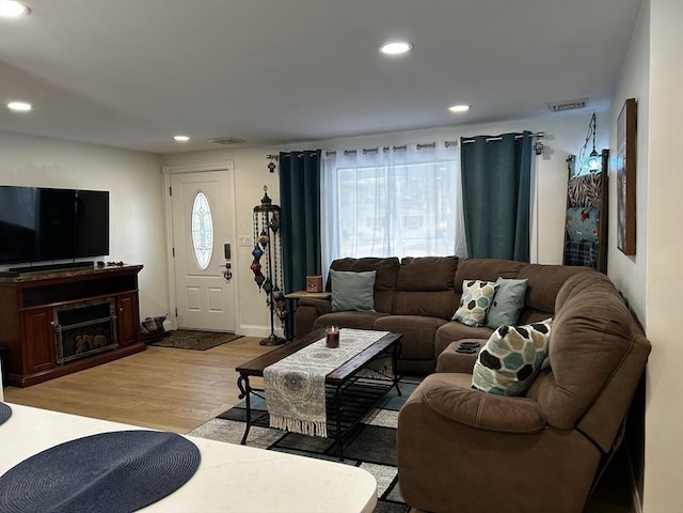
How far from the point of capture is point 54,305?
460cm

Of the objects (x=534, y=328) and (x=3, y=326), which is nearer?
(x=534, y=328)

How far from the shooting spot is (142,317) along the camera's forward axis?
241 inches

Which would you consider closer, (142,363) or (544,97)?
(544,97)

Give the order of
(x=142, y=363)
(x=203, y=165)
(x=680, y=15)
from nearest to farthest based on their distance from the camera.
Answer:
(x=680, y=15) → (x=142, y=363) → (x=203, y=165)

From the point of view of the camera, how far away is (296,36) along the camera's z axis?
248 cm

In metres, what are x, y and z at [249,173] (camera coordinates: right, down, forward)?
(-1.13, -1.01, 5.95)

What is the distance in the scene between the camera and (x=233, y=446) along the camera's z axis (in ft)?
3.38

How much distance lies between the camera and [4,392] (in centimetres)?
414

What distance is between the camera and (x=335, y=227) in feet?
18.1

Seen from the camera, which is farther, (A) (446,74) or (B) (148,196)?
(B) (148,196)

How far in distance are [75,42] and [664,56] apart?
2.69 meters

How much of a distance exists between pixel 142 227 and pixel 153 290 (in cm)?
82

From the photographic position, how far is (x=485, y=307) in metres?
4.12

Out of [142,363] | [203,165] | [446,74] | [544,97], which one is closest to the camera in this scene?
[446,74]

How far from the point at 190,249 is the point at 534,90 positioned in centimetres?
453

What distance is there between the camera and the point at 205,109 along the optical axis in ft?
12.9

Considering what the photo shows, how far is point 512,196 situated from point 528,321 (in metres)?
1.30

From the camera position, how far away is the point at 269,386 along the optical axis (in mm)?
2877

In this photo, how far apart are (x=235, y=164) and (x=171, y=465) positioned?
17.7 ft

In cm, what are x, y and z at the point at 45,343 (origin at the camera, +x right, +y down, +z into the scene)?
(-274, 81, 451)

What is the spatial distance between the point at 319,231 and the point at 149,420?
2758 millimetres

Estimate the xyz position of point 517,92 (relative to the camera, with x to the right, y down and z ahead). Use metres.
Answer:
(1.32, -1.23, 3.66)
